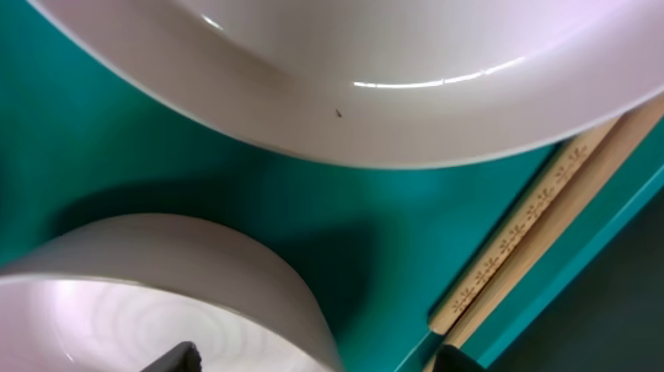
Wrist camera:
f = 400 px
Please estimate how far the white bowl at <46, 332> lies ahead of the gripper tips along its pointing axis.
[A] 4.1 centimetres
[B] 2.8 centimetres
[B]
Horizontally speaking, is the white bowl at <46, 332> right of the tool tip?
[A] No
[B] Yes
[A]
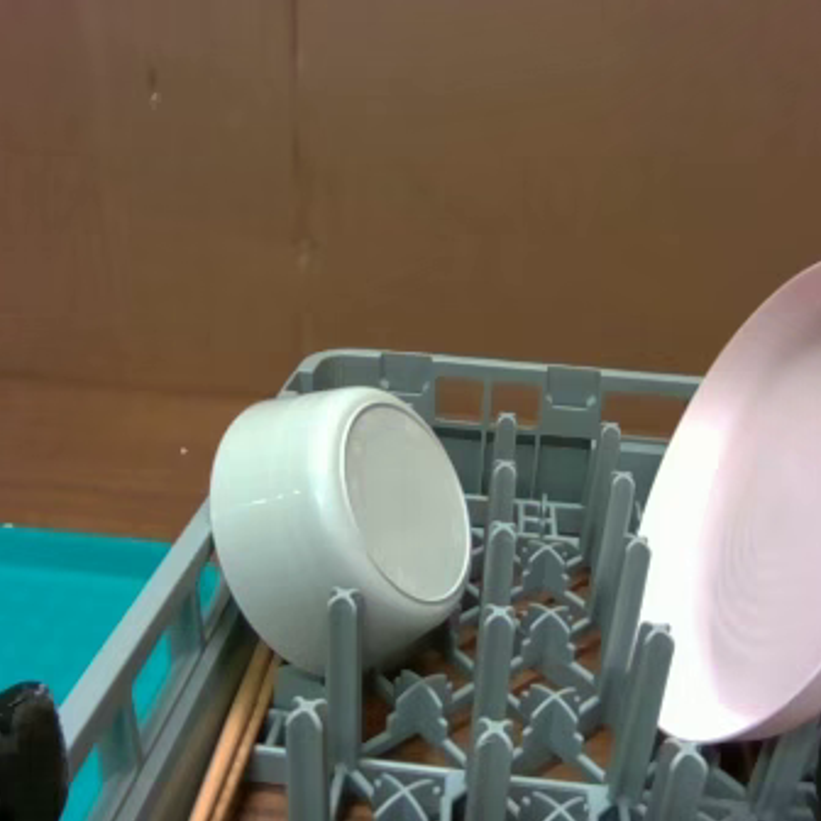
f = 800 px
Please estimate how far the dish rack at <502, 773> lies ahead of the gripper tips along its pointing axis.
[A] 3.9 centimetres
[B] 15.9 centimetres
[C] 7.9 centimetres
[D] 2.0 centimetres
[C]
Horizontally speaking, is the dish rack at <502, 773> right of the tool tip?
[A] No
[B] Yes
[B]
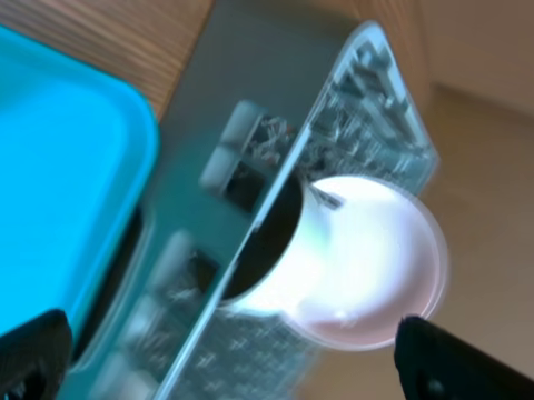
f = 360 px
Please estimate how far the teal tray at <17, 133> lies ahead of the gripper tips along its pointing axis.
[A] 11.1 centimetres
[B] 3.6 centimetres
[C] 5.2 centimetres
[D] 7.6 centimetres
[A]
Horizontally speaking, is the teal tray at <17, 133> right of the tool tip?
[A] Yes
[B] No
[B]
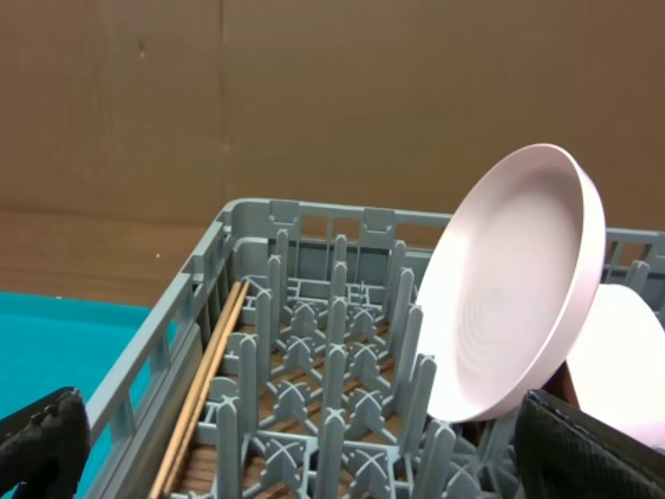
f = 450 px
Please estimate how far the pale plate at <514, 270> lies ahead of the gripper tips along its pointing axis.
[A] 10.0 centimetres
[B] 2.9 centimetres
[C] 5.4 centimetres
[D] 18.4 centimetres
[D]
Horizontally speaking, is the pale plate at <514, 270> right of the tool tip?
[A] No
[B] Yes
[B]
